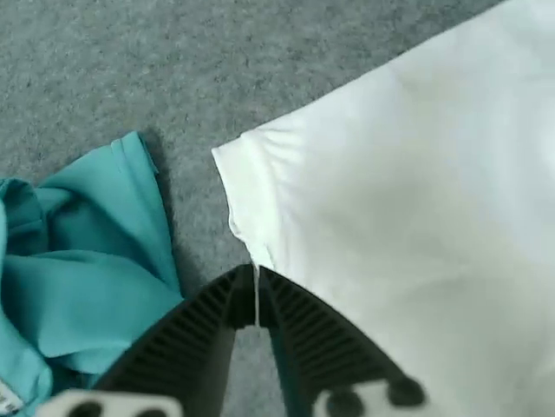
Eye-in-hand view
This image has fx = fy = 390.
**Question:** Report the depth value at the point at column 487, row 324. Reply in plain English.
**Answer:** From the lens, the point at column 487, row 324 is about 0.19 meters away.

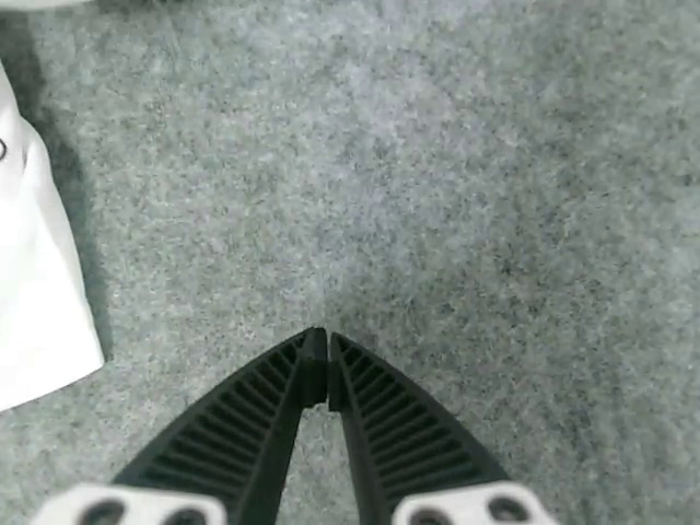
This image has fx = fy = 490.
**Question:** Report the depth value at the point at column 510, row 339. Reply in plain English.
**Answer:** From the lens, the point at column 510, row 339 is about 0.14 meters away.

